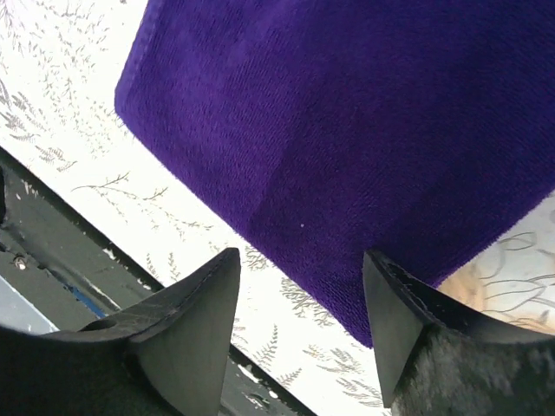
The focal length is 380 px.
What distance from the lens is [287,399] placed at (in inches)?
8.43

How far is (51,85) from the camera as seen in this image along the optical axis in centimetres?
21.6

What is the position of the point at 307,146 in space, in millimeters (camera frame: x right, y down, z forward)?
(12, -23, 145)

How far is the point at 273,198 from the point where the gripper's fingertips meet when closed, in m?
0.029

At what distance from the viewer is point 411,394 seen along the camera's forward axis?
3.03 inches

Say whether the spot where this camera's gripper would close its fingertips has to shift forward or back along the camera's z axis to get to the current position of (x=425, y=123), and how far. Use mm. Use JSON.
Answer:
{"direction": "back", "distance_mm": 28}

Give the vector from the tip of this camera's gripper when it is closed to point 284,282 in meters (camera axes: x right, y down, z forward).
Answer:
(-0.005, 0.017, 0.033)

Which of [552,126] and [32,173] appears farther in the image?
[32,173]

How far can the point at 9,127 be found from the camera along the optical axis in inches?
9.93

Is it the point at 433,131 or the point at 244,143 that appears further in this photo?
the point at 244,143

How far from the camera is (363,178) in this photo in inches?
5.46

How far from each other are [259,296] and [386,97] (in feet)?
0.387

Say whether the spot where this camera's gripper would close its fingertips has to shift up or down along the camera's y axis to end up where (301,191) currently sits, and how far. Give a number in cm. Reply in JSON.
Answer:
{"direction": "up", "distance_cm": 2.6}

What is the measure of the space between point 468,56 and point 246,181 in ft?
0.316

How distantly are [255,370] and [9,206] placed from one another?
221 millimetres

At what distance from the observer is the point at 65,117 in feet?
0.724

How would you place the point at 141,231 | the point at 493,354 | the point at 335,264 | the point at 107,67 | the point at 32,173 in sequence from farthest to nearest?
the point at 32,173
the point at 141,231
the point at 107,67
the point at 335,264
the point at 493,354

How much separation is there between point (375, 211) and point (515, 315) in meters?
0.064

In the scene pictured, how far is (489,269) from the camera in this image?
13.1 centimetres

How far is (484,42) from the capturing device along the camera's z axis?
10.3 cm

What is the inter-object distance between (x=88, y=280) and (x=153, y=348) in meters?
0.240

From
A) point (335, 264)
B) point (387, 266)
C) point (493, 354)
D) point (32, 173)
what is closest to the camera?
point (493, 354)

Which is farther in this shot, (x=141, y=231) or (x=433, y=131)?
(x=141, y=231)

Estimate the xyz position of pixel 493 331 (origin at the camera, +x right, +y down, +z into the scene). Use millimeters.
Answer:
(40, 23, 66)

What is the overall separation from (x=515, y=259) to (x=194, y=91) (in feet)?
0.460

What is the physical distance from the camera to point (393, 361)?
0.093 meters

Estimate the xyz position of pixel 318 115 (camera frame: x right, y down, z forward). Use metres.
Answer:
(0.015, -0.034, 0.138)
